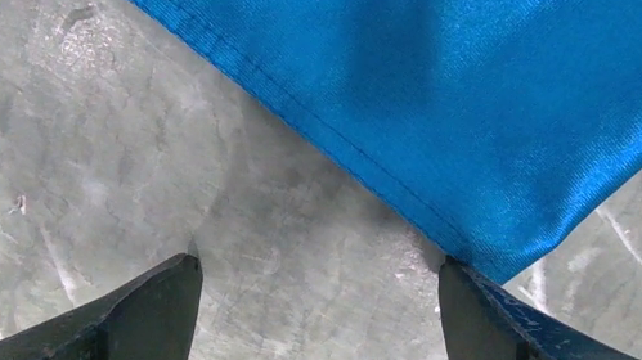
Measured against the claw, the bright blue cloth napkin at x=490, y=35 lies right.
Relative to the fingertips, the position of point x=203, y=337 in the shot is lower.
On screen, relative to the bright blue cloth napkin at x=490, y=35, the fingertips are lower.
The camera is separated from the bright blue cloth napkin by 12.1 cm.
